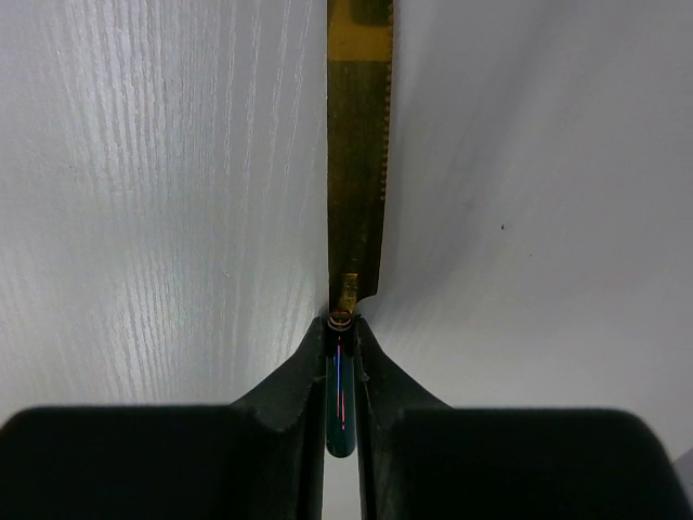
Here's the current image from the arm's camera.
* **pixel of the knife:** (357, 163)
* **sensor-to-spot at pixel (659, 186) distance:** 12 centimeters
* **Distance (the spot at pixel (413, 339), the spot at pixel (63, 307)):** 12 centimeters
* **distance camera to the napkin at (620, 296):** Not visible
